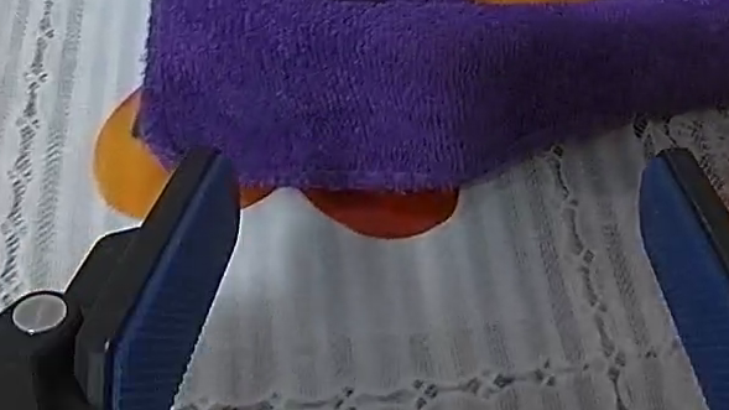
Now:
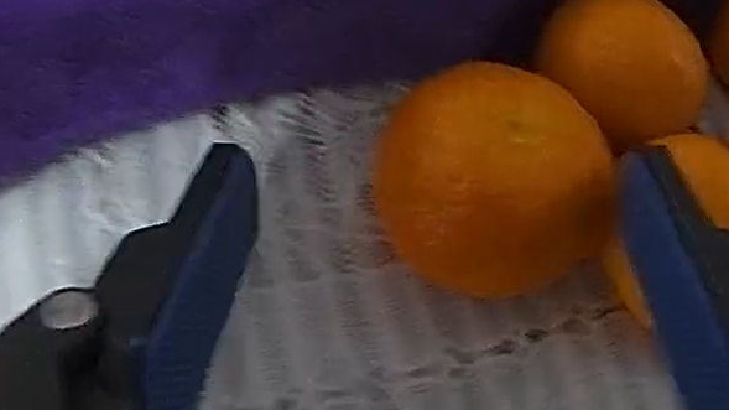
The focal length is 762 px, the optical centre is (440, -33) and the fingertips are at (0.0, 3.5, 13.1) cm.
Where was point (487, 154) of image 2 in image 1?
out of view
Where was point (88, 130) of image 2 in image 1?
[556, 132]
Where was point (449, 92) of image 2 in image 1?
out of view
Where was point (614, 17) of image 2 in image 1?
out of view
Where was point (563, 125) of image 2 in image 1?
out of view
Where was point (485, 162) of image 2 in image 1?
out of view
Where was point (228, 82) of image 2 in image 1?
[664, 98]
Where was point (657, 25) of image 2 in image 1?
out of view
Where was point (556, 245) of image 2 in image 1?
out of view
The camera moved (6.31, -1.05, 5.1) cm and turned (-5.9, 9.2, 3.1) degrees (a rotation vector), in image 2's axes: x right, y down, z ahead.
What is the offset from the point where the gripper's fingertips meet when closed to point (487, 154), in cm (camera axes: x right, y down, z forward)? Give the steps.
Match in image 1: out of view, so can't triangulate
Depth ~ 11.7 cm
Right of the camera = (x - centre x) * depth / focal length = (487 - 440) * 11.7 / 762 = 0.7 cm
Down from the camera = (y - centre y) * depth / focal length = (154 - (-33)) * 11.7 / 762 = 2.9 cm
From the fingertips = (right, down, depth) - fingertips = (0.7, 2.9, 11.7) - (0.0, 3.5, 13.1) = (0.7, -0.6, -1.4) cm
Between the fingers? yes
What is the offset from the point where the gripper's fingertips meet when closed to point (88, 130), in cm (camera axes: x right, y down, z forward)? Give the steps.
Match in image 1: (556, 132)
Lens distortion: too large to triangulate
Depth ~ 12.2 cm
Right of the camera ~ -6.2 cm
Down from the camera ~ 2.9 cm
From the fingertips = (right, down, depth) - fingertips = (-6.2, 2.9, 12.2) - (0.0, 3.5, 13.1) = (-6.2, -0.6, -0.9) cm
Between the fingers? no
